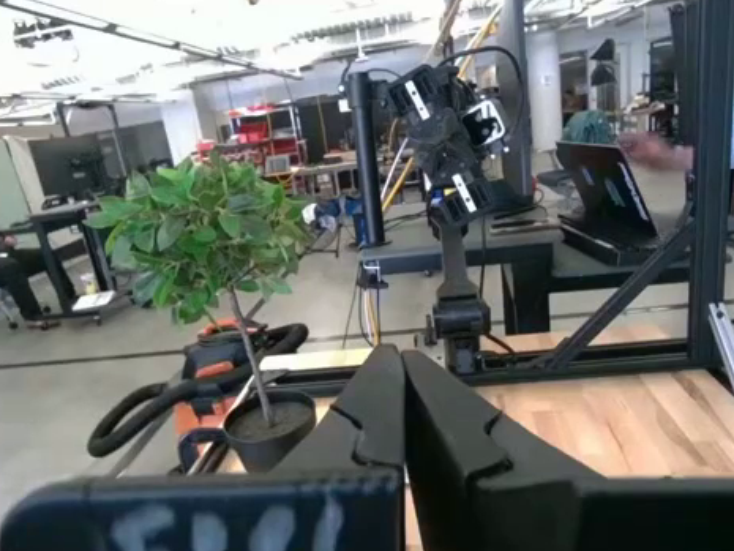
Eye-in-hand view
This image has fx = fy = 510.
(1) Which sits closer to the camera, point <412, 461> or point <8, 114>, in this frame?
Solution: Point <412, 461> is nearer the lens.
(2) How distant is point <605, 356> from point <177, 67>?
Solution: approx 4200 mm
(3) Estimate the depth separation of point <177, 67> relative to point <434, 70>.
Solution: Point <177, 67> sits 3497 mm further back.
